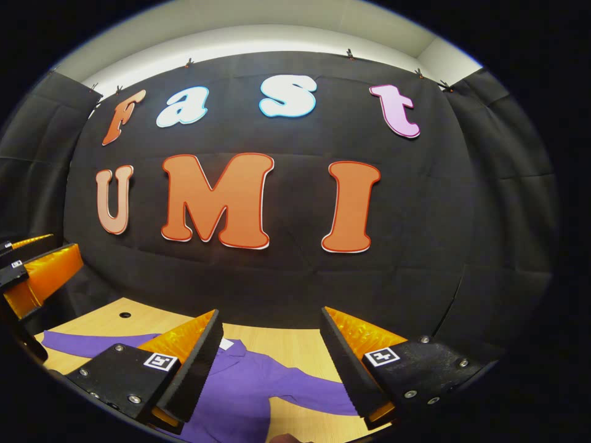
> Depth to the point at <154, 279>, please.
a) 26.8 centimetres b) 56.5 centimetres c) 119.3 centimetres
b
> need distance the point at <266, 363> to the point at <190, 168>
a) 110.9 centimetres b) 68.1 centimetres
b
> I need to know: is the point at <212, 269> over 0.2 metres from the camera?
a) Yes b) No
a
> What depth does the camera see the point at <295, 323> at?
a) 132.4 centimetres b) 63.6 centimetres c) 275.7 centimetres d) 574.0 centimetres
b
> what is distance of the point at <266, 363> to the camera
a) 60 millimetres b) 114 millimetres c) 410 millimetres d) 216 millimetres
c
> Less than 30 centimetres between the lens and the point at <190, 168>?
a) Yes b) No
b
